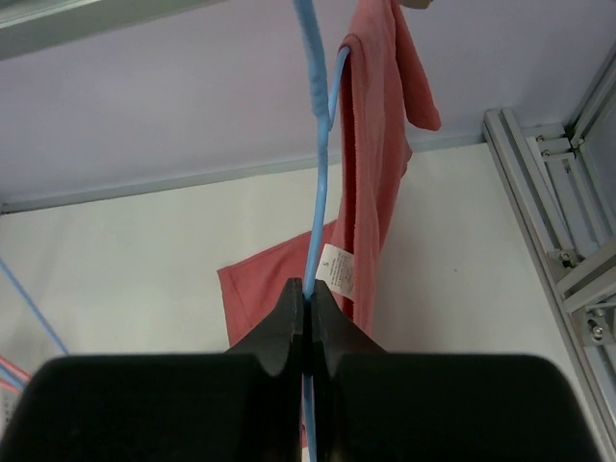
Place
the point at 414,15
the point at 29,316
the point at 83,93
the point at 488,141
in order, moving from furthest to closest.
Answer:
the point at 29,316 > the point at 488,141 > the point at 83,93 > the point at 414,15

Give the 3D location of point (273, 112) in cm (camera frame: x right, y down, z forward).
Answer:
(-5.9, -18.9, 57.9)

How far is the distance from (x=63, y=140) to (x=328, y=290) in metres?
0.680

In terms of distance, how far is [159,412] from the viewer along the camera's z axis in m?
0.031

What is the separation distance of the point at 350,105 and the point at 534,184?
1.549 ft

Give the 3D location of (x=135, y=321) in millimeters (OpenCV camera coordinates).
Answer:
(-290, 142, 615)

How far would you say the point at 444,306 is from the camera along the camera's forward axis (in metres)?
0.522

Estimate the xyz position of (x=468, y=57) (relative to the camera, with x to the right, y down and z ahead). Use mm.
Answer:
(209, -238, 499)

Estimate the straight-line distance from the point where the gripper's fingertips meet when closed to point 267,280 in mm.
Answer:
447

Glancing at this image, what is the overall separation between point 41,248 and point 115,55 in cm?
45.0

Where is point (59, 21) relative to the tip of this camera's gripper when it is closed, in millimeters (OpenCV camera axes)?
(-72, -82, -40)

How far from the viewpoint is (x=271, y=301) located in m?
0.574

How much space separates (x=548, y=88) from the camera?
0.548 m

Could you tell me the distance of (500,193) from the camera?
572mm

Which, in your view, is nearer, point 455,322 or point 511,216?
point 455,322

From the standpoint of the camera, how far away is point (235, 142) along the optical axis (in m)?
0.643

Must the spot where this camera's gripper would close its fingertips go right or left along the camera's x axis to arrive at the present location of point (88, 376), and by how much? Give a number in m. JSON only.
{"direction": "left", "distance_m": 0.018}

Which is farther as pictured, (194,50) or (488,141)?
(488,141)

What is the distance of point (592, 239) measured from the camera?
1.690ft

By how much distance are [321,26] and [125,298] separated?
1.714 feet

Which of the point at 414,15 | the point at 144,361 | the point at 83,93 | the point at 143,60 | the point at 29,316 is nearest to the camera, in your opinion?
the point at 144,361

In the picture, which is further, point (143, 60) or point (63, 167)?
point (63, 167)

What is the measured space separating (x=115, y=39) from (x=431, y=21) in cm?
38.7

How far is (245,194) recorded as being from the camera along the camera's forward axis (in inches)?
26.58

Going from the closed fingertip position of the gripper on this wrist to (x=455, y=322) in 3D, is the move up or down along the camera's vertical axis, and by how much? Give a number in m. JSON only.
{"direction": "down", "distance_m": 0.100}

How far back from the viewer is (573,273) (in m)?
0.436

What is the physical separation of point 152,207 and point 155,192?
0.032 metres
